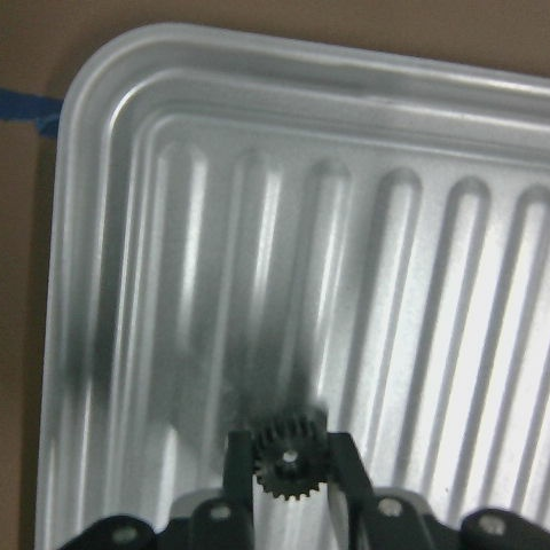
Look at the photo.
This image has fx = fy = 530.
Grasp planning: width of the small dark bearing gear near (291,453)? 0.8 in
